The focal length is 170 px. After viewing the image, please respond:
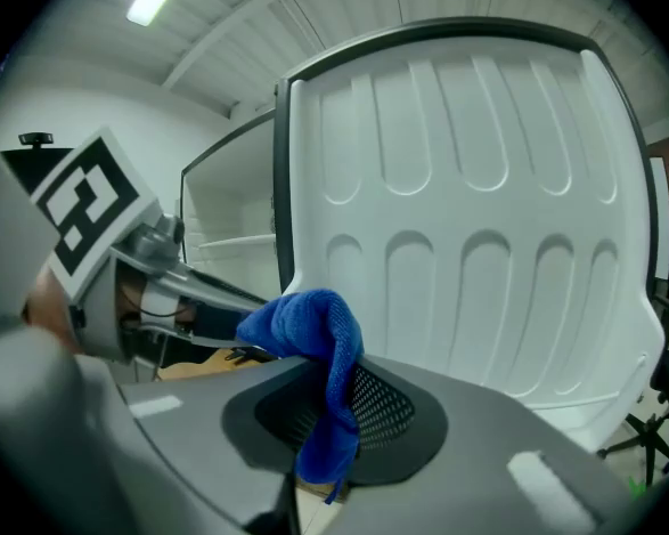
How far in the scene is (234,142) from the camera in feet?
0.885

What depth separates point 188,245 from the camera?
389mm

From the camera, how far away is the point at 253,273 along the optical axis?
1.898 ft

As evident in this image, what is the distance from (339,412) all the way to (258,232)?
0.557 metres

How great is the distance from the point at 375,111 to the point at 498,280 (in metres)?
0.176

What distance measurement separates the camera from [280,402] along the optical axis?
6.2cm

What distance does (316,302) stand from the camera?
0.293 ft

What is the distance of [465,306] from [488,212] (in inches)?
2.88

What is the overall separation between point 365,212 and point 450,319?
0.116 metres

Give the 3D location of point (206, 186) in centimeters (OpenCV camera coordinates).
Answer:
(-37.8, -23.9, 41.7)

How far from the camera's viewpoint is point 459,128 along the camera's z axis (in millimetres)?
93

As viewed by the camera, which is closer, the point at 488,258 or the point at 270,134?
the point at 488,258

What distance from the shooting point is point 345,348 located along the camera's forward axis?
0.284 ft

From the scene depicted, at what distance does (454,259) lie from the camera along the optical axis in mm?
114

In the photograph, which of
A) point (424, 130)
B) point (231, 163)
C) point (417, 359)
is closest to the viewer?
point (424, 130)

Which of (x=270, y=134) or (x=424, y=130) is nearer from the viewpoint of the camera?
(x=424, y=130)

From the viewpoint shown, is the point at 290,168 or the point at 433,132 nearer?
the point at 433,132

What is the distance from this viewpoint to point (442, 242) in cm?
11.7

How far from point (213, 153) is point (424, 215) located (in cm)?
43.3

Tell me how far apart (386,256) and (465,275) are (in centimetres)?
6.4

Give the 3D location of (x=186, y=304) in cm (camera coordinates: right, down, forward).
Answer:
(-8.3, 2.0, 7.8)

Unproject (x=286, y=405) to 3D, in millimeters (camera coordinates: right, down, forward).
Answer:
(-22, 62, 64)

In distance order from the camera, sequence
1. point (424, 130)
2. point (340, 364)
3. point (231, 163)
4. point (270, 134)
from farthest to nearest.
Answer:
point (231, 163) → point (270, 134) → point (424, 130) → point (340, 364)
